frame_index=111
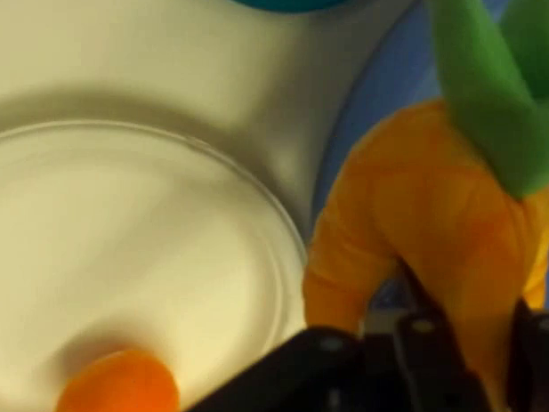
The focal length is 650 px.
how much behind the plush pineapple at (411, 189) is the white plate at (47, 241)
13.9cm
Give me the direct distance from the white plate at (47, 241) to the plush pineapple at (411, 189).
18.6cm
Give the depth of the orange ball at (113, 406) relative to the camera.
28.0cm
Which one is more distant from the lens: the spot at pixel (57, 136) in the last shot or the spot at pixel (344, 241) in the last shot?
the spot at pixel (57, 136) in the last shot
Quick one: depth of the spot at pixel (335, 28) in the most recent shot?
25.4cm
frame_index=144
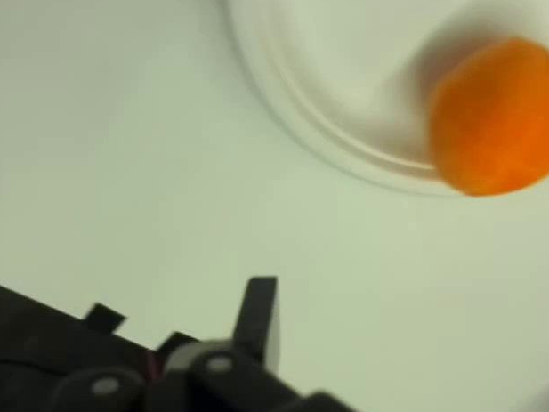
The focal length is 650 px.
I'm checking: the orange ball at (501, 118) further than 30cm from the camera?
no
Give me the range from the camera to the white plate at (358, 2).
22.9cm
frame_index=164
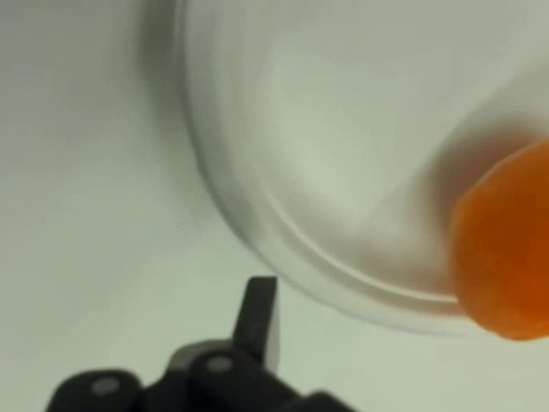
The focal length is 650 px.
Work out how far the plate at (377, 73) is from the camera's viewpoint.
17.2cm
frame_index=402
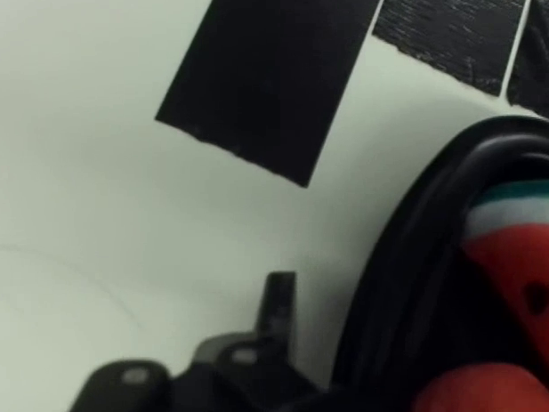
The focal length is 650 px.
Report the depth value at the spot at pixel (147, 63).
19.7cm
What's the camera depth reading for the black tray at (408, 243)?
17.5cm
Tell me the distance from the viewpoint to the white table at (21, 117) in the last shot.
18.7cm
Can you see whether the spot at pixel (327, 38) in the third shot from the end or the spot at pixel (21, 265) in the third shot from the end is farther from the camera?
the spot at pixel (21, 265) in the third shot from the end
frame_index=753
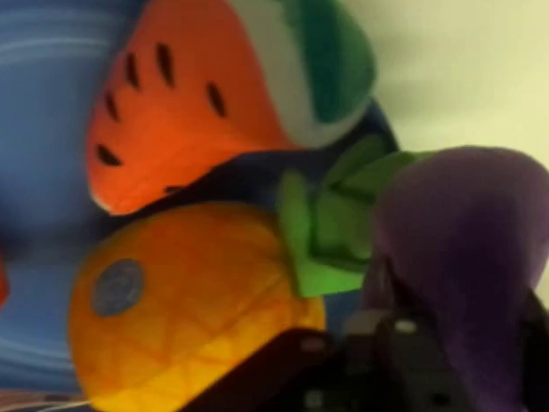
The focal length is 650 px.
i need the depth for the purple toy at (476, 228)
14.2cm
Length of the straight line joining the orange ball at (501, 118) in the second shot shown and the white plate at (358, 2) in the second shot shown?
6.4cm
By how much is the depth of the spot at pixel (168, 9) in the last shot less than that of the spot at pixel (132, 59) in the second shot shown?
7.0cm
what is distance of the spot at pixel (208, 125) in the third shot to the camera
17.4cm
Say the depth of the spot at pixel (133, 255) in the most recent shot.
23.8cm
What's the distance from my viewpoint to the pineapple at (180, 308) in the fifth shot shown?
22.7cm
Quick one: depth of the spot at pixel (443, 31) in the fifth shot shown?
24.6cm
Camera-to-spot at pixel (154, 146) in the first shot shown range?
25.9cm
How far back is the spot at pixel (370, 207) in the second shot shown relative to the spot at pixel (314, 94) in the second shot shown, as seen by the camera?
4.5cm
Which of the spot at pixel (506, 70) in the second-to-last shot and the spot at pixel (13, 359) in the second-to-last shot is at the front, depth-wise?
the spot at pixel (13, 359) in the second-to-last shot
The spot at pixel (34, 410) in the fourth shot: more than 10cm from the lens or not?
yes
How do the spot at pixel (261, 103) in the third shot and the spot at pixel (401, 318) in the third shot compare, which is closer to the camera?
the spot at pixel (261, 103) in the third shot
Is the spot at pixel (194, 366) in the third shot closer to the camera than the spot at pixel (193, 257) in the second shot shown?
yes
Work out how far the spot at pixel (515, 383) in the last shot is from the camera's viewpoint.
13.2cm
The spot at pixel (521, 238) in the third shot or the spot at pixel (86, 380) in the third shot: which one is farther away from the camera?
the spot at pixel (521, 238) in the third shot
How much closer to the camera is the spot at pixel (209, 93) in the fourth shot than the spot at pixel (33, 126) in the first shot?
5.5cm
